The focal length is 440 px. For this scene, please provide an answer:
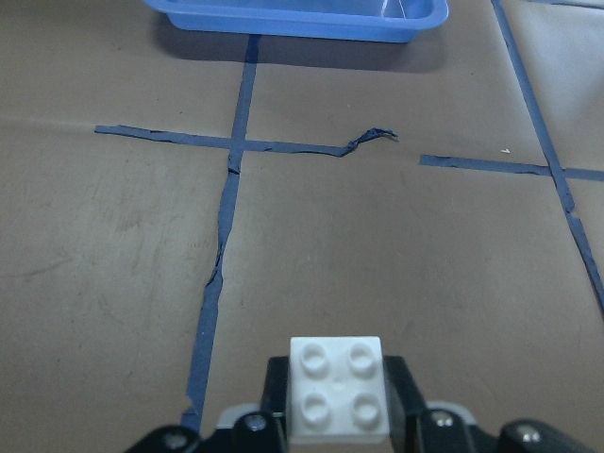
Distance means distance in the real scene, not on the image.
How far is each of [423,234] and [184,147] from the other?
17.7 cm

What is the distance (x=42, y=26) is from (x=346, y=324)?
360 mm

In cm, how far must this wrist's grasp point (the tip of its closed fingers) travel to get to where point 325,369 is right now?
1.9

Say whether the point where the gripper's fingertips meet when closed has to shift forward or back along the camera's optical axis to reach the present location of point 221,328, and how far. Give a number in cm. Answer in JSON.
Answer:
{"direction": "forward", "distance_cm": 8.3}

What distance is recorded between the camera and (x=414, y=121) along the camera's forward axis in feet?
1.133

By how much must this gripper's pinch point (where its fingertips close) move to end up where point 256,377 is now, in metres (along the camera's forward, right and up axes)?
(0.070, -0.038, -0.021)

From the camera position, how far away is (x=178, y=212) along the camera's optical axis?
0.281 metres

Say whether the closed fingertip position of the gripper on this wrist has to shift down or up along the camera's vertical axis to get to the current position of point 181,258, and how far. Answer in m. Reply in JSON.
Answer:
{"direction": "up", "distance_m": 0.039}

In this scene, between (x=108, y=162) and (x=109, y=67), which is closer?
(x=108, y=162)

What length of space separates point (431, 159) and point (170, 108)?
201 mm

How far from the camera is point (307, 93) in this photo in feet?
1.156

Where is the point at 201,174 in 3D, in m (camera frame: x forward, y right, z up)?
(0.300, -0.073, 0.034)

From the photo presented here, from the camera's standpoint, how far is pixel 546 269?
280 mm

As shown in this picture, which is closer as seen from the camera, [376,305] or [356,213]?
[376,305]

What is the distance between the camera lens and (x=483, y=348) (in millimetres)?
248

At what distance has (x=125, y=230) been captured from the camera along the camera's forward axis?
27.1cm

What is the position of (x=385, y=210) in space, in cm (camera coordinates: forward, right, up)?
(29.6, 5.3, 0.9)

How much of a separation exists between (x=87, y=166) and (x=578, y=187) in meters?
0.351

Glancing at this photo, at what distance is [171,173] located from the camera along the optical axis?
0.298m

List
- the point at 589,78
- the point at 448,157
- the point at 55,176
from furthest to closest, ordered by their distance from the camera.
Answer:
the point at 589,78
the point at 448,157
the point at 55,176

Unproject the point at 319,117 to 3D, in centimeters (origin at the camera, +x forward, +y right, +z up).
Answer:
(33.9, 0.9, 8.2)

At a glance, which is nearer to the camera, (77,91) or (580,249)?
(580,249)

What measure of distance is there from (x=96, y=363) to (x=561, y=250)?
291mm

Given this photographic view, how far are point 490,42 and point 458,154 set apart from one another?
157 millimetres

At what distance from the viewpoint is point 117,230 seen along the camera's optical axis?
271 mm

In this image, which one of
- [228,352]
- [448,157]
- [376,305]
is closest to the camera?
[228,352]

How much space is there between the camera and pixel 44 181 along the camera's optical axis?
0.286 metres
